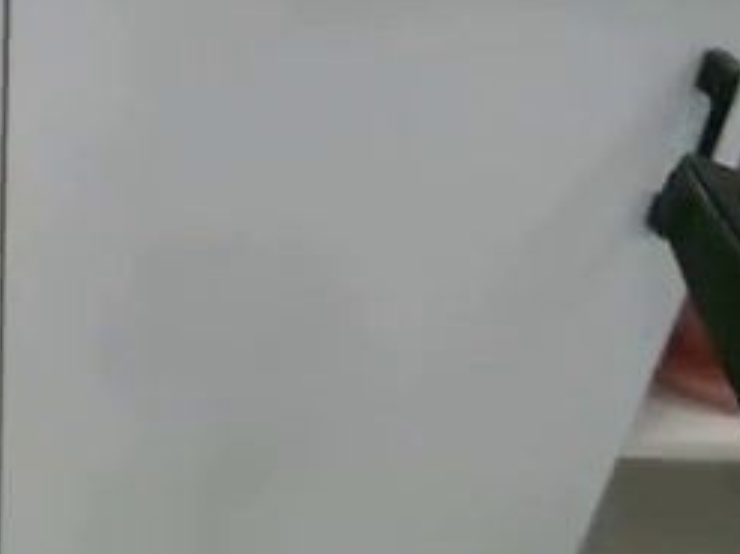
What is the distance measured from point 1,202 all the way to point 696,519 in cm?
79.6

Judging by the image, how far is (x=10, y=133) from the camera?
0.446 metres

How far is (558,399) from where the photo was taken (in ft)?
1.959

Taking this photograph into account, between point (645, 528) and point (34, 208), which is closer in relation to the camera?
point (34, 208)

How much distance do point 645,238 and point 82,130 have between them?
30.4cm

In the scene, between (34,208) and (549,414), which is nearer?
(34,208)

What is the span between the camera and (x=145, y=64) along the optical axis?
444 millimetres

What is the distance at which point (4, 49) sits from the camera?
428 millimetres

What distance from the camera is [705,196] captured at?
0.432 feet

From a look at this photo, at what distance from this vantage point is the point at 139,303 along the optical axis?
0.506 m

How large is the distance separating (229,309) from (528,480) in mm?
228

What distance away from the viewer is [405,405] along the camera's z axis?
0.577m

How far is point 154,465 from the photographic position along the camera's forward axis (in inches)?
22.09

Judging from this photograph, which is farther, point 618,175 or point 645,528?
point 645,528

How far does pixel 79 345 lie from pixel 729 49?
0.362 metres

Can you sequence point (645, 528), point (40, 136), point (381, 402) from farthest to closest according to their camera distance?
1. point (645, 528)
2. point (381, 402)
3. point (40, 136)

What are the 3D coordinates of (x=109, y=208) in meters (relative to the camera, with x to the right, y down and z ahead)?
(-0.130, -0.034, 0.476)

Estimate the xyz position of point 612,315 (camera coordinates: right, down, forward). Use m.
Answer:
(0.134, 0.021, 0.574)

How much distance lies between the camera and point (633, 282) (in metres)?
0.564

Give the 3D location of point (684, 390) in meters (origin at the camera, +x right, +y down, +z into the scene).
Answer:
(0.216, 0.079, 0.722)

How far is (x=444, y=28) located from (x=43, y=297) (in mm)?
242

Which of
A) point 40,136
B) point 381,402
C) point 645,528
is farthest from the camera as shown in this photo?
point 645,528

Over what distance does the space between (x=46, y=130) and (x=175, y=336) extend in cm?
13.4
